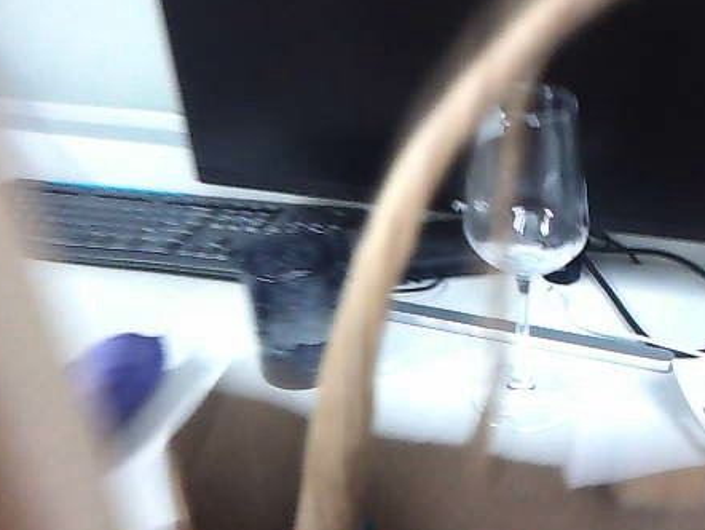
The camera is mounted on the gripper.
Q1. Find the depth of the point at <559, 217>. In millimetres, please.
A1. 434

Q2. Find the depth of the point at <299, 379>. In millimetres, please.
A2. 548

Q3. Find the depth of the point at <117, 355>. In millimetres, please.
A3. 547

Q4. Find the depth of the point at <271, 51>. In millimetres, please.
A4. 593

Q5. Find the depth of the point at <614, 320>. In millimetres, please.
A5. 585

